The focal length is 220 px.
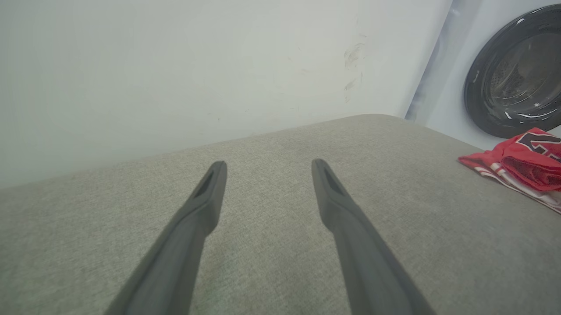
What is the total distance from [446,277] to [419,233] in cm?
4.0

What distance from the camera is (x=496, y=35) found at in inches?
28.68

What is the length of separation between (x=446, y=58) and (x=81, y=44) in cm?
114.6

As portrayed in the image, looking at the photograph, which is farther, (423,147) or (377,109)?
(377,109)

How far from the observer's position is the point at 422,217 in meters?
0.20

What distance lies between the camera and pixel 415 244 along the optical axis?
175mm

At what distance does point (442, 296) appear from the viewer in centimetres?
14.0

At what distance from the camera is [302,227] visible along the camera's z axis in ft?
0.59

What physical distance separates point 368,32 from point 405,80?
1.162ft

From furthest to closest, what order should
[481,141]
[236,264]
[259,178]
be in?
[481,141], [259,178], [236,264]

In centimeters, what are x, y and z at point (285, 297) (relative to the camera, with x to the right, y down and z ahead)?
(0.4, 9.2, 13.1)

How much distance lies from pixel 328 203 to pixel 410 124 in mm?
462

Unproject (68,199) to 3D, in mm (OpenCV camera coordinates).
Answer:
(-193, 46, 188)

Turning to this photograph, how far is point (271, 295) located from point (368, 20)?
0.72 m

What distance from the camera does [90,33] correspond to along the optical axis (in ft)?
0.99

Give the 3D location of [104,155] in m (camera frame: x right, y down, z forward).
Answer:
(-0.317, 0.010, 0.381)

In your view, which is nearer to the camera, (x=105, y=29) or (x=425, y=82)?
(x=105, y=29)

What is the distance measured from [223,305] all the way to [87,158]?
0.40 meters

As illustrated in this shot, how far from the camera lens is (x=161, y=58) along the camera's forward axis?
369 mm

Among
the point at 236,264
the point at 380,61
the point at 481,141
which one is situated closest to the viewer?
the point at 236,264

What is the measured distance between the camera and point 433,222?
198 millimetres

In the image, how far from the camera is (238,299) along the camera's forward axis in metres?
0.13

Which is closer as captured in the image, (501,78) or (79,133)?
(79,133)
